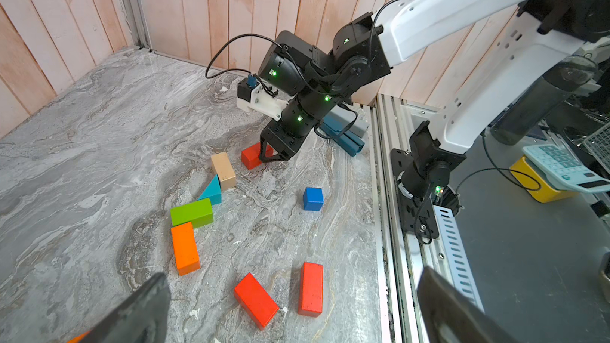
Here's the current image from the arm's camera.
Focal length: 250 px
In the pointing direction, the distance still to close between the jaws and the red wooden brick at (251, 154) is 36.1 centimetres.
Compared with the jaws, the orange brick at (184, 237) is off to the left.
The straight-line distance between the gripper tips and the blue cube at (313, 201) is 35.7 centimetres.
The red block at (253, 297) sits 28.6 centimetres from the gripper's fingertips.
